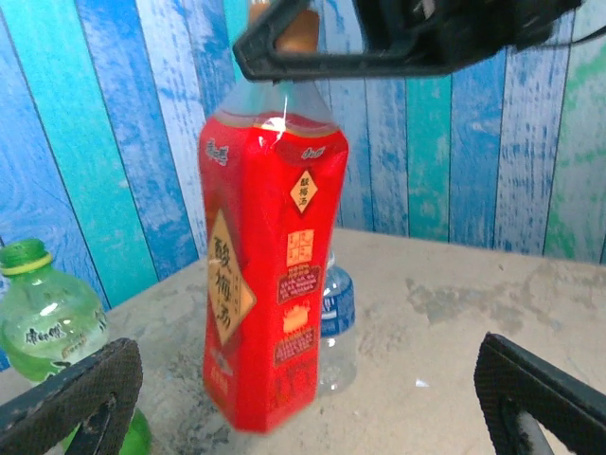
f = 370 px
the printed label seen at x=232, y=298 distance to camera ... 7.2 inches
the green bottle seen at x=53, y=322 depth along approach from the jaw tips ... 4.9 inches
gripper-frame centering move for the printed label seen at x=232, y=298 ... left 1.4 inches, down 1.6 inches
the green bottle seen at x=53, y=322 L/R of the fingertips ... left
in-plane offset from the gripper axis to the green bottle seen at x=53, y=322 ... left 6.9 inches, down 4.0 inches
